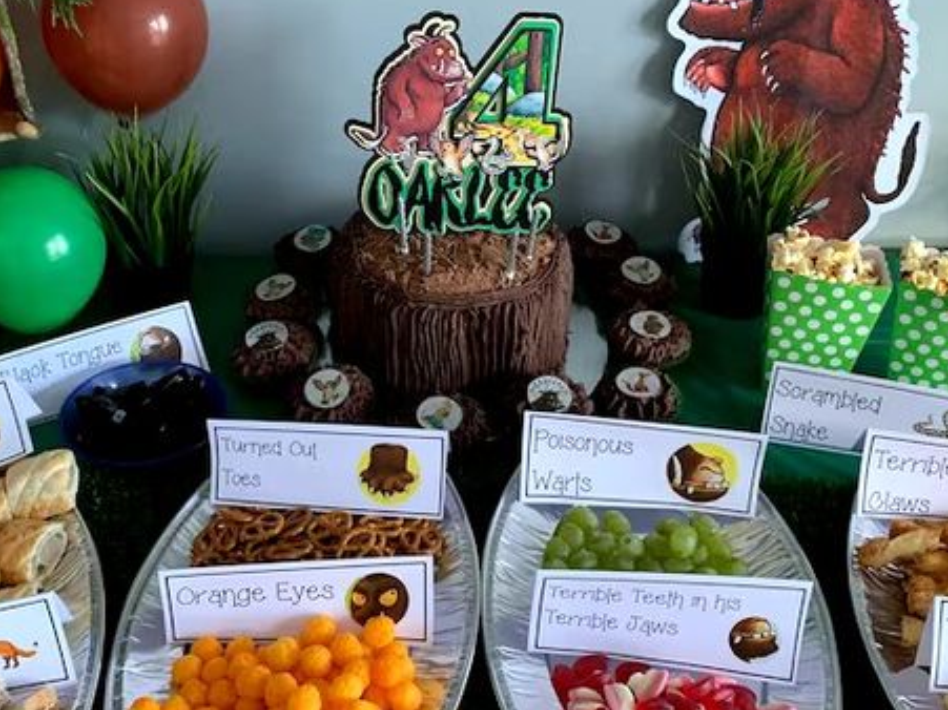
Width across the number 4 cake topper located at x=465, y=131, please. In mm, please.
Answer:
Around 152 millimetres, I'd say.
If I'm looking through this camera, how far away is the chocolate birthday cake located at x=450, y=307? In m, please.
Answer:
Estimated at 1.132 metres.
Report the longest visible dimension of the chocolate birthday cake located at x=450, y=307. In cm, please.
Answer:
Around 18.3 centimetres long.
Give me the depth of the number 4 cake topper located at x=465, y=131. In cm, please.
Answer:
It's 110.7 centimetres away.
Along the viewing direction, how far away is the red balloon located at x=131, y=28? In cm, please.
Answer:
About 111.3 centimetres.
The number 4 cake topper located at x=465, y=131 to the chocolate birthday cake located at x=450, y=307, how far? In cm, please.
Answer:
Estimated: 13.1 centimetres.
